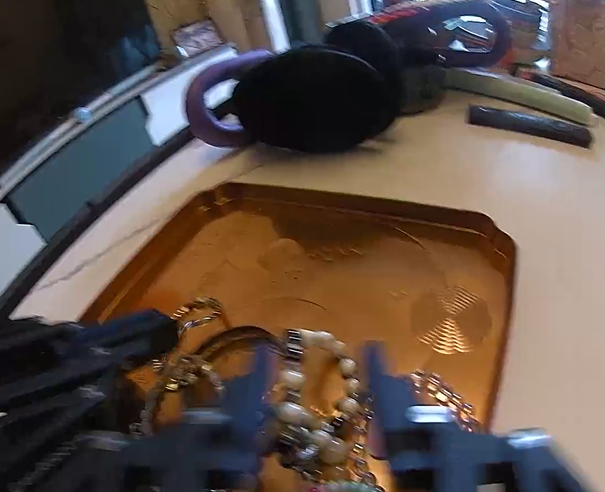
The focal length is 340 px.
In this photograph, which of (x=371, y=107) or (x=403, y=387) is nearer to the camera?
(x=403, y=387)

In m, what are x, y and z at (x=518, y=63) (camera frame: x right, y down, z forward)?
(0.389, -0.343, 0.464)

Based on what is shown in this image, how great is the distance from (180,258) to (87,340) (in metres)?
0.14

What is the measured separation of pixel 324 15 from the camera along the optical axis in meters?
1.69

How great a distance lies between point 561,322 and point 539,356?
2.8cm

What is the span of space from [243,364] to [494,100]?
42.1 centimetres

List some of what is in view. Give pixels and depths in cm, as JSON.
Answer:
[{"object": "beaded jewelry", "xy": [318, 417], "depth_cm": 13.8}]

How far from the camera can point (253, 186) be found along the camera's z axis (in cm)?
27.6

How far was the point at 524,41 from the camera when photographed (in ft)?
1.41

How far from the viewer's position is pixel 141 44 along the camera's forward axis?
113.7cm

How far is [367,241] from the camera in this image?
0.22 metres

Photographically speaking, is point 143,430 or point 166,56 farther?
point 166,56

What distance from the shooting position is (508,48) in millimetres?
340

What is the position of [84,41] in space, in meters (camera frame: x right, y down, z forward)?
(-0.835, -0.788, 0.924)

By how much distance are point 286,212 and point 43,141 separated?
3.808 ft

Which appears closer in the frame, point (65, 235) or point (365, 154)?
point (365, 154)

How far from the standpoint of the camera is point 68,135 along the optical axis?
3.014ft

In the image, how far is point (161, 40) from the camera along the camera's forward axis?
1221mm
